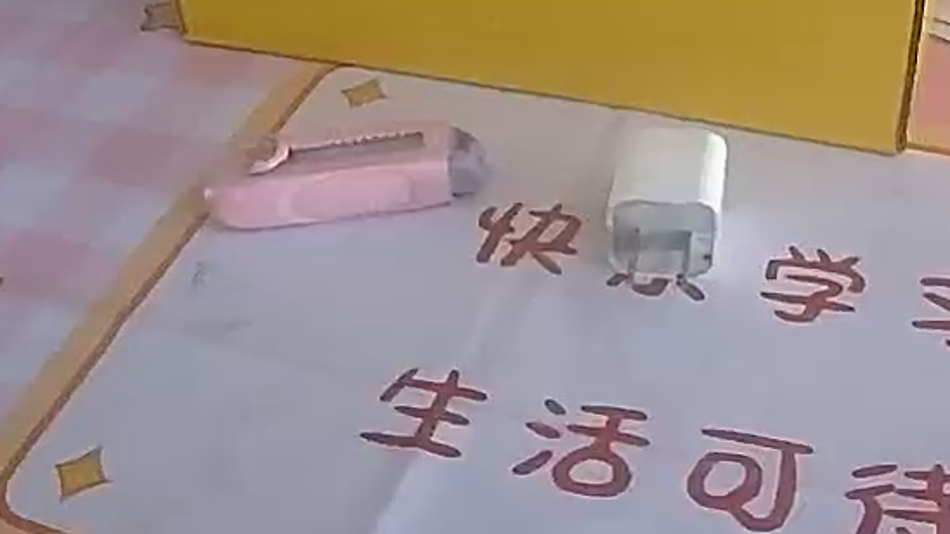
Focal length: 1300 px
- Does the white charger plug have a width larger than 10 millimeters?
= Yes.
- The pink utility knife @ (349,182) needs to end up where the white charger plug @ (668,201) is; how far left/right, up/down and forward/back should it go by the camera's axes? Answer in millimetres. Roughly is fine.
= 82 to the right, 7 down, 29 back
